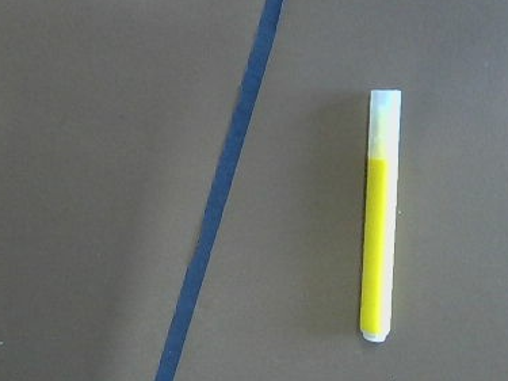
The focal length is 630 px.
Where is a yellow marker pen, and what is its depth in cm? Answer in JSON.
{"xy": [378, 252], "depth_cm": 33.3}
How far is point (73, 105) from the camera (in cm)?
33.8
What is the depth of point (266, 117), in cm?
33.5
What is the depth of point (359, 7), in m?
0.329
